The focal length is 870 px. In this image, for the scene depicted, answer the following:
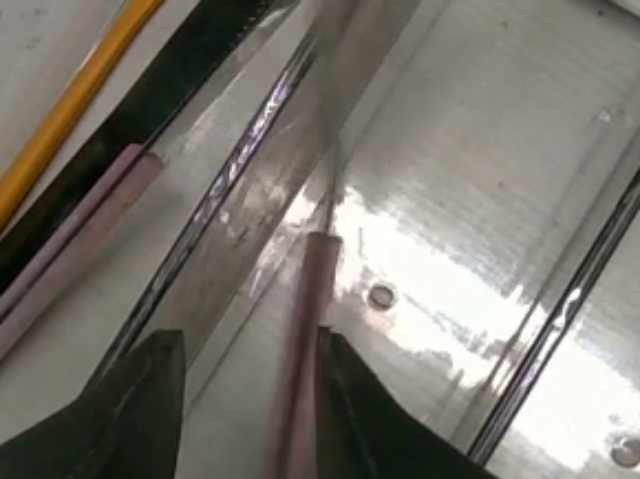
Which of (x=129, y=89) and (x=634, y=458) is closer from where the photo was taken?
(x=634, y=458)

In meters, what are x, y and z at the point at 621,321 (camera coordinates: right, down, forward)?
(0.083, 0.023, 0.241)

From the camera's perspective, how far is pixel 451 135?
254 mm

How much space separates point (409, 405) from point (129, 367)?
0.432 ft

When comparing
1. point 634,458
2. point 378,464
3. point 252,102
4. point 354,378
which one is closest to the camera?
point 378,464

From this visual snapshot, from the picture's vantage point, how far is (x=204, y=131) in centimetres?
26.0

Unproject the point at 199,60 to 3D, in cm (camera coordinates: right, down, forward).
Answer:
(-3.6, -5.3, 25.9)

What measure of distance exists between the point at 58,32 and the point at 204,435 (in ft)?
0.440

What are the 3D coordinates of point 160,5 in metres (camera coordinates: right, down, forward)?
(-0.050, -0.073, 0.268)

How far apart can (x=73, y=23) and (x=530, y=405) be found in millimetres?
180

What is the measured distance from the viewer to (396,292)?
9.73 inches

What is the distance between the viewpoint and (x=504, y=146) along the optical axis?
252 mm

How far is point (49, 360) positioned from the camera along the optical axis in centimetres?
25.2

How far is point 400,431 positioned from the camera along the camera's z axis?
9.9cm

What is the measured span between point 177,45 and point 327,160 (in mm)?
57

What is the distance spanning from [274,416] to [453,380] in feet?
0.168

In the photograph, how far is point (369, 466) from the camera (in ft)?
0.291

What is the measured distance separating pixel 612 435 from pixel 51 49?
0.202 metres

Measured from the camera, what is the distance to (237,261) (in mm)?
244

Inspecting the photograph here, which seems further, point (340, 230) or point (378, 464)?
point (340, 230)

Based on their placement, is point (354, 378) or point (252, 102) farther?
point (252, 102)

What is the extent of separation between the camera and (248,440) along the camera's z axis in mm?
243

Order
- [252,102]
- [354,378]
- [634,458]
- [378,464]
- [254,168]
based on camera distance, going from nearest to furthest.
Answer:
[378,464] → [354,378] → [254,168] → [634,458] → [252,102]
